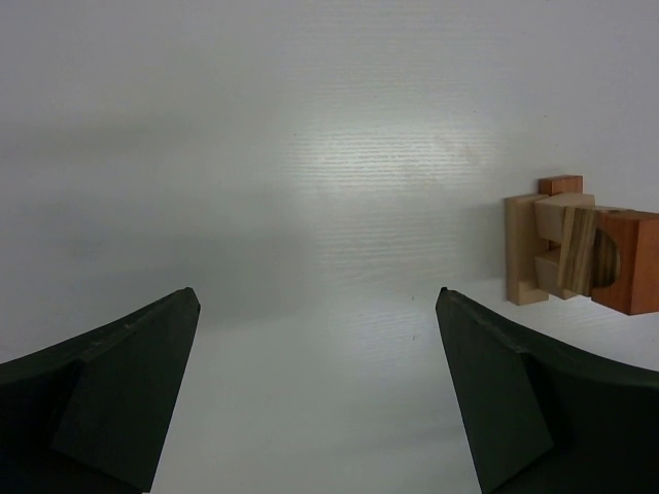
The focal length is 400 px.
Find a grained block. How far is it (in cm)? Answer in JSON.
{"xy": [525, 244], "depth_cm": 32.3}
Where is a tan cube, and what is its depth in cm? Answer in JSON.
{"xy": [550, 210], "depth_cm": 30.0}
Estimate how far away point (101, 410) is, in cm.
8.8
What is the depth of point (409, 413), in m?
0.35
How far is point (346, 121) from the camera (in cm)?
28.8
